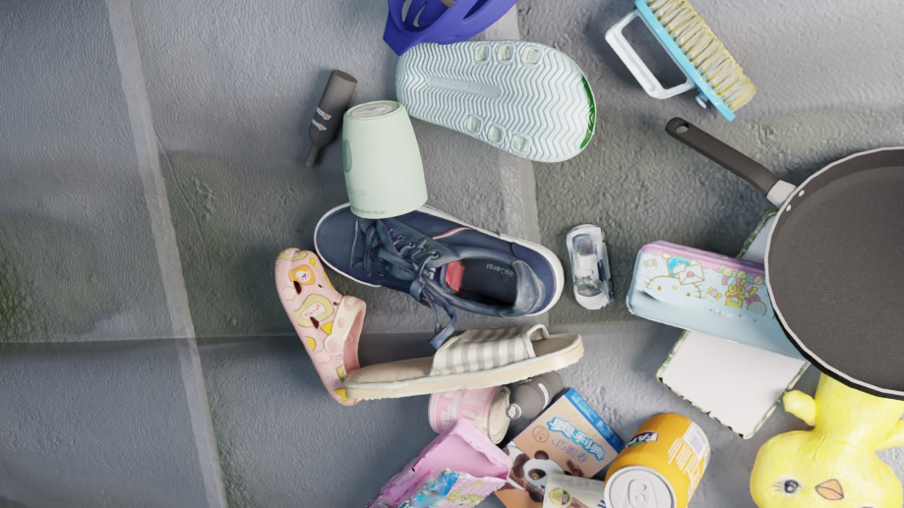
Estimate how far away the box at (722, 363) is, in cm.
85.5
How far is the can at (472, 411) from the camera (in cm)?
100.7
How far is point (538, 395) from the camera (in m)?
0.93
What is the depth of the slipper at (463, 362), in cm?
96.5
